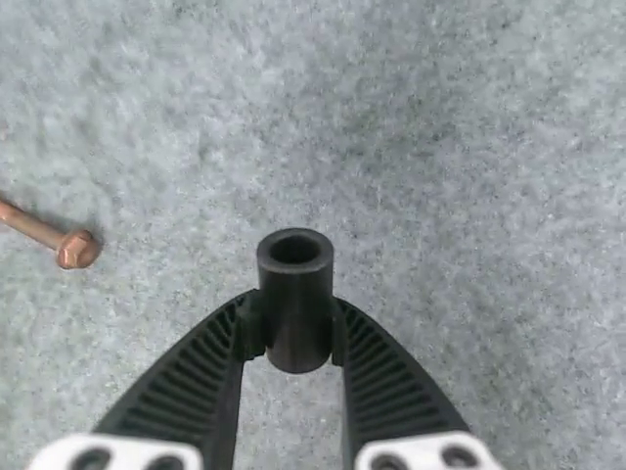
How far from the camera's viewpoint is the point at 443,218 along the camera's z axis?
0.201 metres

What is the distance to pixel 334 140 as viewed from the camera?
8.13 inches

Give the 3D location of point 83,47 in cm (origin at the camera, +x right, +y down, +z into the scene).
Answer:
(-11.9, -9.4, 22.1)

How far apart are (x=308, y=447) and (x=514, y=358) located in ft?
0.340

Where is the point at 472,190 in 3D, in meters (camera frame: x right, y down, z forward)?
(0.068, -0.020, 0.199)

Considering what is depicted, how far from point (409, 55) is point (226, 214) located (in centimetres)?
11.3

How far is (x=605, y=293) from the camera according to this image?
0.193 m

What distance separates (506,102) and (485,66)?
19 mm

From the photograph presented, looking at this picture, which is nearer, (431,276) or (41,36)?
(431,276)

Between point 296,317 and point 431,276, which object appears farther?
point 431,276

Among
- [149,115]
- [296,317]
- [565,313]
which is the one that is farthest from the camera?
[149,115]

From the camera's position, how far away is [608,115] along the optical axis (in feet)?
0.631

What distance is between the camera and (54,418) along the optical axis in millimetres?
226

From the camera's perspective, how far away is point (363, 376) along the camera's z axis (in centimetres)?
9.8

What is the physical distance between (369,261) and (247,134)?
8.4cm

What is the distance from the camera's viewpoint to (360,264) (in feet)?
0.675

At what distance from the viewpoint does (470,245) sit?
0.655 ft

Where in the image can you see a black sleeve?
(294,265)
